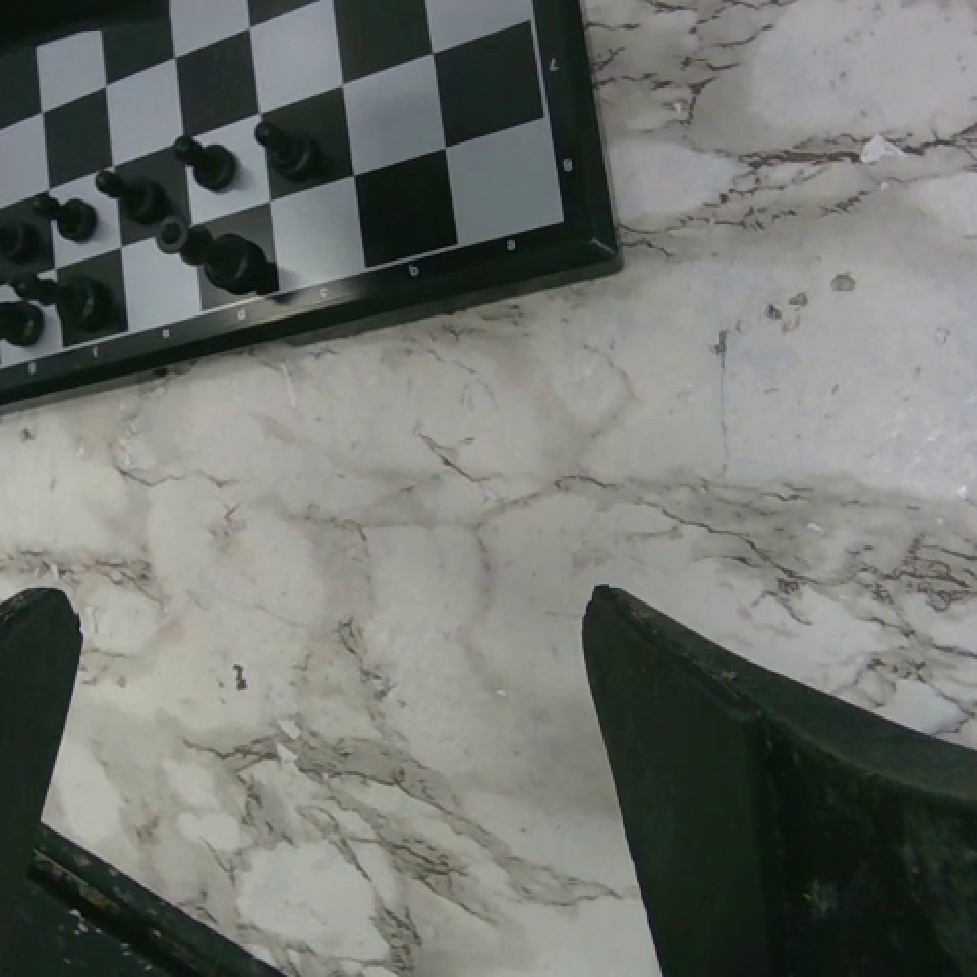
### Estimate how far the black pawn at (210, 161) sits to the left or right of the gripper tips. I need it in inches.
1.8 inches left.

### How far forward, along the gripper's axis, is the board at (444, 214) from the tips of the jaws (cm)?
16.3 centimeters forward.

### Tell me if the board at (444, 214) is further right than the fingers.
Yes

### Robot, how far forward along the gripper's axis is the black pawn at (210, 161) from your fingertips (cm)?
Roughly 20.2 centimeters ahead of the tips.

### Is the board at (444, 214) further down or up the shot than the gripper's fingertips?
The board at (444, 214) is further up in the shot.

